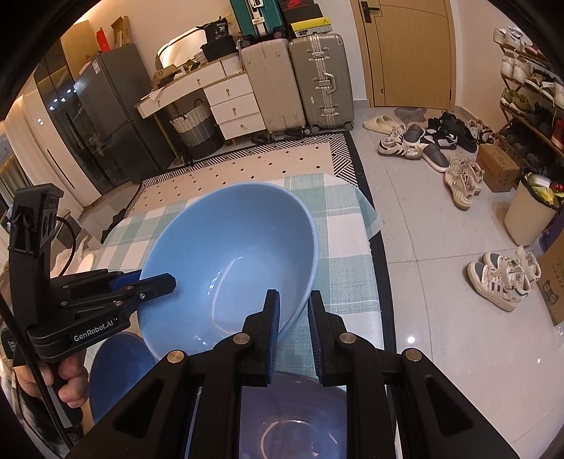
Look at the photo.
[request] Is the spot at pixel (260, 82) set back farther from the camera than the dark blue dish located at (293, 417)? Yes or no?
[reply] Yes.
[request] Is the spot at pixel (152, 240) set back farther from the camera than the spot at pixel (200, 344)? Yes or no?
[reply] Yes.
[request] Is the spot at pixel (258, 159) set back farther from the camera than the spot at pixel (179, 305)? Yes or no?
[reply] Yes.
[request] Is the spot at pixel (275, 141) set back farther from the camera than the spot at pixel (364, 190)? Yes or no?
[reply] Yes.
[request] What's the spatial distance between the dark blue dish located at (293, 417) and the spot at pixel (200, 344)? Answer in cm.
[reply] Approx. 11.7 centimetres.
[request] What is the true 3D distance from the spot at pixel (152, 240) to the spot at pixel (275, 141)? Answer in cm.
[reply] Approx. 145.8 centimetres.
